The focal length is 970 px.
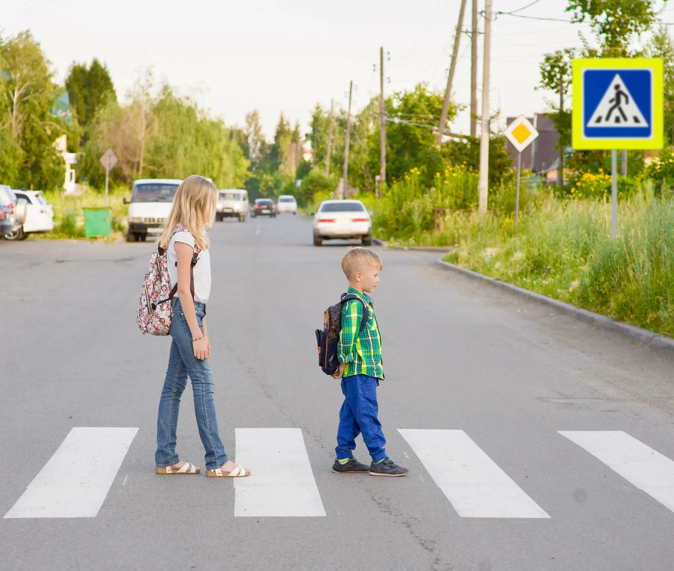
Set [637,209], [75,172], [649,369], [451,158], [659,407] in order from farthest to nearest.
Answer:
1. [75,172]
2. [451,158]
3. [637,209]
4. [649,369]
5. [659,407]

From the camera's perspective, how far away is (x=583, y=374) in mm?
8898

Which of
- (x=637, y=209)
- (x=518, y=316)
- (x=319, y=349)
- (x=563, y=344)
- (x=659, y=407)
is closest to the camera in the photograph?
(x=319, y=349)

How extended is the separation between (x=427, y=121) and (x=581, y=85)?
41.1 m

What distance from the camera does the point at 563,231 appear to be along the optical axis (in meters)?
17.0

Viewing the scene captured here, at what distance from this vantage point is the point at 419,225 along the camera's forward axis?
99.1 feet

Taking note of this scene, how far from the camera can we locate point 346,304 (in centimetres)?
537

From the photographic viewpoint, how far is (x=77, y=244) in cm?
2916

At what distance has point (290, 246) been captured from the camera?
30.9 meters

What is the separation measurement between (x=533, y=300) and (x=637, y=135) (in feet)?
11.1

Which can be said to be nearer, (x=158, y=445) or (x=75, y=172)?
(x=158, y=445)

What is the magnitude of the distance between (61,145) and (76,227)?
25.3m

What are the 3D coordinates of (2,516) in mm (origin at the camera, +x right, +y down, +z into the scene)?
(-1572, 1086, 4543)

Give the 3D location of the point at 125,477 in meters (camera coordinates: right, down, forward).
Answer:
(-1.15, 1.05, 5.27)

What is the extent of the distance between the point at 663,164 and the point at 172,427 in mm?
23161

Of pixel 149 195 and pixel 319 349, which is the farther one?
pixel 149 195

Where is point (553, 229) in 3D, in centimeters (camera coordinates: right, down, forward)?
(392, -100, 1750)

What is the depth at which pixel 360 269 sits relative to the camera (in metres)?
5.31

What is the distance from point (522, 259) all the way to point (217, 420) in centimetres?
1279

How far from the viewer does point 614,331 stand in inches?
442

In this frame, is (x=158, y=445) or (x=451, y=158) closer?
(x=158, y=445)

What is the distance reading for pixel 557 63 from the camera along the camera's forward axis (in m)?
33.4

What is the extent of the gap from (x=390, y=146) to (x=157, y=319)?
53588 mm
